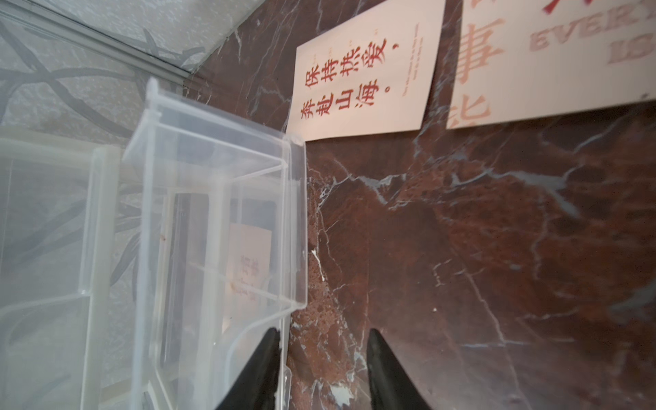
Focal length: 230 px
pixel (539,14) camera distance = 10.9 cm.
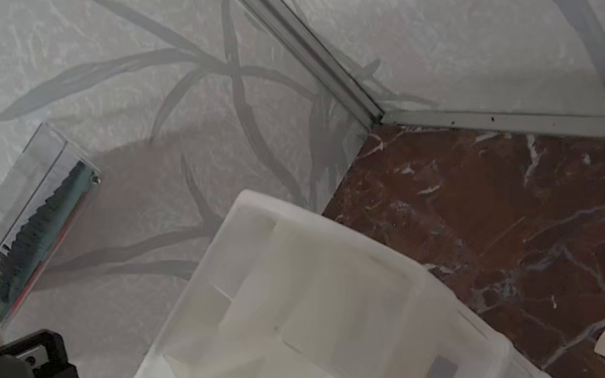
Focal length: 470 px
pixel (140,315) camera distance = 70.6 cm.
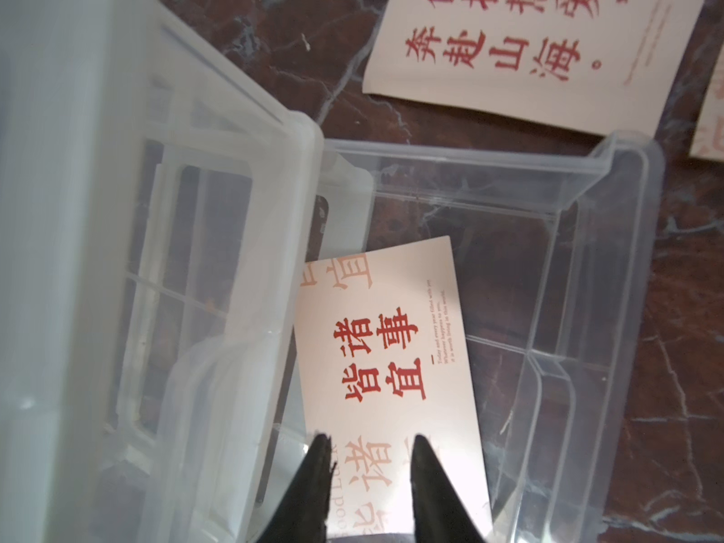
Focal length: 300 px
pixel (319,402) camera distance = 17.8 cm.
